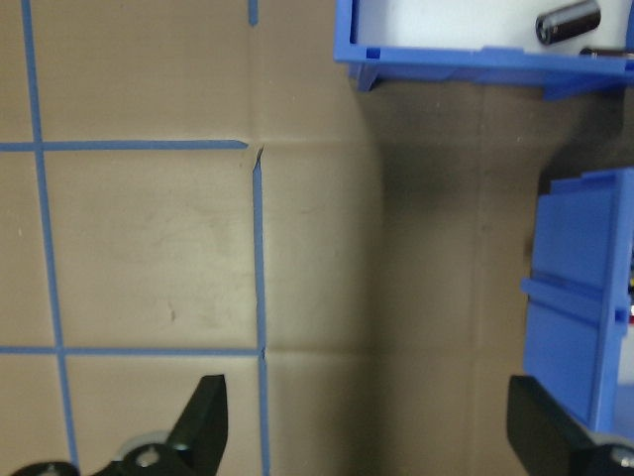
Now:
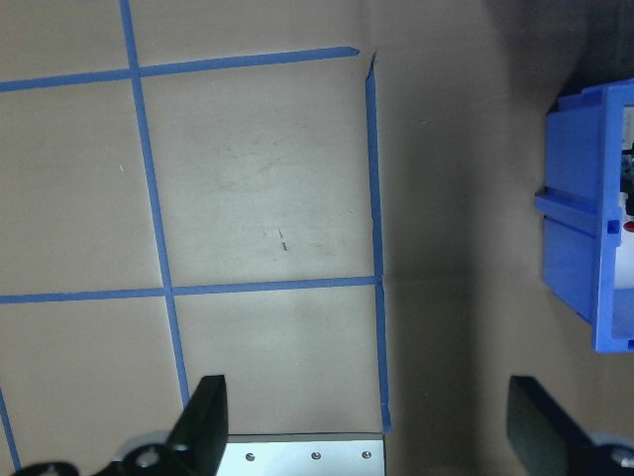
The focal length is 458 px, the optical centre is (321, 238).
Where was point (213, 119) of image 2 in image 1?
[110, 194]
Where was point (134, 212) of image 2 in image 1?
[30, 275]
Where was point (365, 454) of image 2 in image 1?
out of view
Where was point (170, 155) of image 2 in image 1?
[68, 224]
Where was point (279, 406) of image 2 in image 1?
hidden
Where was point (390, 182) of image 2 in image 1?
[274, 264]
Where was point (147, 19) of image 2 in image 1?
[52, 99]
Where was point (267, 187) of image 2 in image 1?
[159, 260]
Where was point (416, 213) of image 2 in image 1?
[297, 293]
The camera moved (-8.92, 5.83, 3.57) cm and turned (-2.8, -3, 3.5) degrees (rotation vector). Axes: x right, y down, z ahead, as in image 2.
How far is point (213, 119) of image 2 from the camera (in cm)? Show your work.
In image 1: (110, 194)
Lens distortion: small
Without the rotation = (110, 194) rotated by (2.8, 3, -3.5) degrees = (135, 185)
Disparity in x = 135 - 213 = -78 px
Pixels from centre = 135 - 321 = -186 px
Depth = (focal length * move right - pixels from centre * move ahead) / disparity = (458 * (-8.92) - (-186) * 3.57) / (-78) = (-4085.36 - (-664.02)) / (-78) = -3421.34 / (-78) = 43.9 cm
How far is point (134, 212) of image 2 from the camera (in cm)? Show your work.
In image 1: (30, 275)
Lens distortion: small
Without the rotation = (30, 275) rotated by (2.8, 3, -3.5) degrees = (66, 268)
Disparity in x = 66 - 134 = -68 px
Pixels from centre = 66 - 321 = -255 px
Depth = (focal length * move right - pixels from centre * move ahead) / disparity = (458 * (-8.92) - (-255) * 3.57) / (-68) = (-4085.36 - (-910.35)) / (-68) = -3175.01 / (-68) = 46.7 cm
